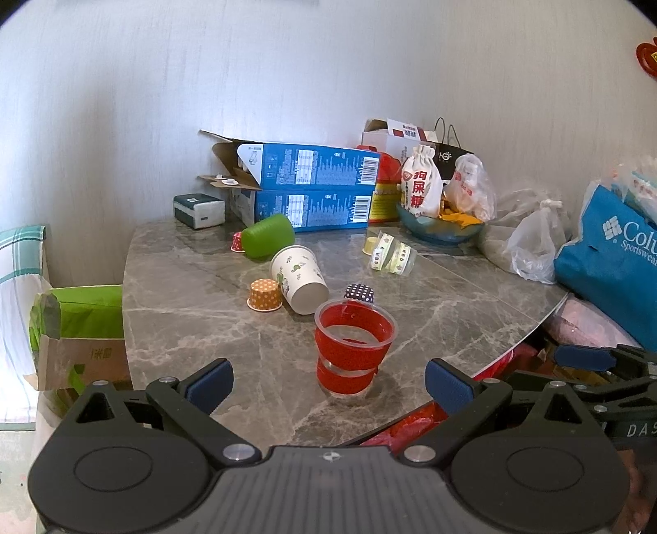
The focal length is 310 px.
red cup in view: Y
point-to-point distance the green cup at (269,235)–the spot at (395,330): 13.2 inches
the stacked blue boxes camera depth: 26.0 inches
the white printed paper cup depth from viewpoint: 14.8 inches
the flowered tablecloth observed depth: no flowered tablecloth visible
